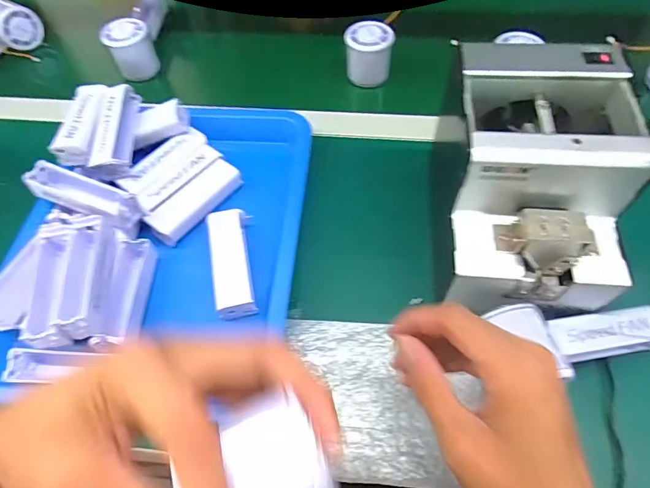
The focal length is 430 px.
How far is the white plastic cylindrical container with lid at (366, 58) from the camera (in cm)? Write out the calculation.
Opposite edges: (369, 20), (369, 88)
Actual span ≈ 8.7 cm
Apparent span = 88 - 20 = 68 px
Distance = focal length · actual span / apparent span = 430 · 8.7 / 68 = 55.0 cm
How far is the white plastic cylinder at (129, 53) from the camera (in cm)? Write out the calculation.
Opposite edges: (118, 18), (141, 81)
Actual span ≈ 9.0 cm
Apparent span = √((141 - 118)² + (81 - 18)²) = 67 px
Distance = focal length · actual span / apparent span = 430 · 9.0 / 67 = 57.8 cm
